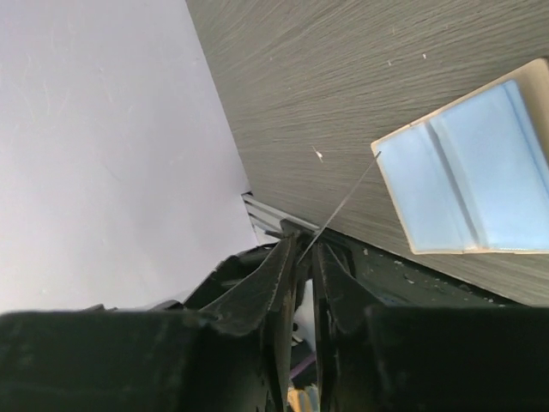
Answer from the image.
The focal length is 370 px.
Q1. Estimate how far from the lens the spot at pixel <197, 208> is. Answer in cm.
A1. 76.7

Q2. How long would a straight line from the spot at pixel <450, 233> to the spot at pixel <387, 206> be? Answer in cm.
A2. 7.9

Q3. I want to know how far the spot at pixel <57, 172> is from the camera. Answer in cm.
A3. 66.5

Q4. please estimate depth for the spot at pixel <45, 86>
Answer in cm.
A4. 63.8

